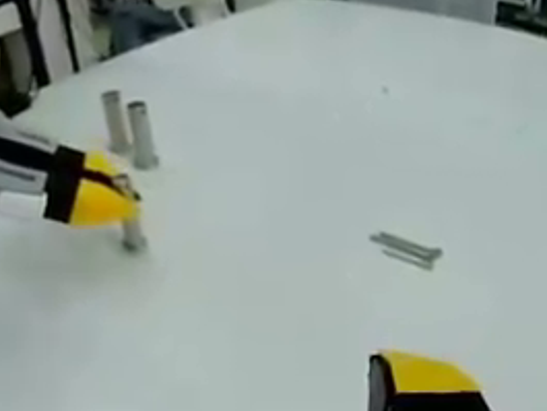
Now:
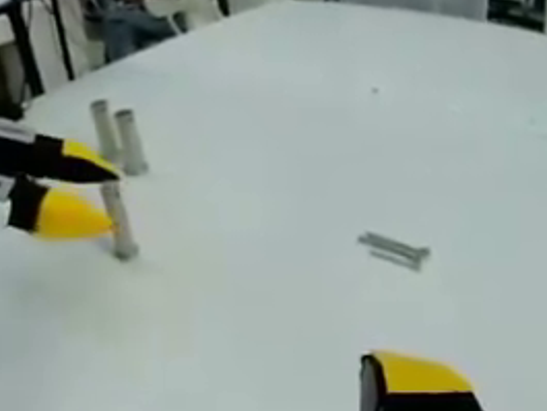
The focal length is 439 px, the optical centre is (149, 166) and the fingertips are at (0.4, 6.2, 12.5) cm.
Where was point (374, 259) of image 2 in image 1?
[386, 257]
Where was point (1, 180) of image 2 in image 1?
[34, 174]
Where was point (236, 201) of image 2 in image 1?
[247, 197]
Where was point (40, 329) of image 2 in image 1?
[44, 322]
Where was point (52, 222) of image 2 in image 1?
[83, 211]
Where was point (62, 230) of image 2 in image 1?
[86, 219]
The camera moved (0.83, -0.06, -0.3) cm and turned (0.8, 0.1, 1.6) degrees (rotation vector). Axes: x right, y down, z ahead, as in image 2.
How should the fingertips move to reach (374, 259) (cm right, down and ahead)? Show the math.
Same point in image 1: (386, 257)
Lens distortion: too large to triangulate
Depth by eye ≈ 27.7 cm
Right of the camera ≈ 15.9 cm
Down from the camera ≈ 6.5 cm
Offset = (right, down, depth) - fingertips = (15.9, 6.5, 27.7) - (0.4, 6.2, 12.5) = (15.5, 0.3, 15.2) cm
Between the fingers? no
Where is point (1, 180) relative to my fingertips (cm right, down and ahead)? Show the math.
Same point in image 1: (34, 174)
Lens distortion: too large to triangulate
Depth by eye ≈ 26.7 cm
Right of the camera ≈ -9.4 cm
Down from the camera ≈ 0.9 cm
Offset = (right, down, depth) - fingertips = (-9.4, 0.9, 26.7) - (0.4, 6.2, 12.5) = (-9.8, -5.3, 14.2) cm
Between the fingers? no
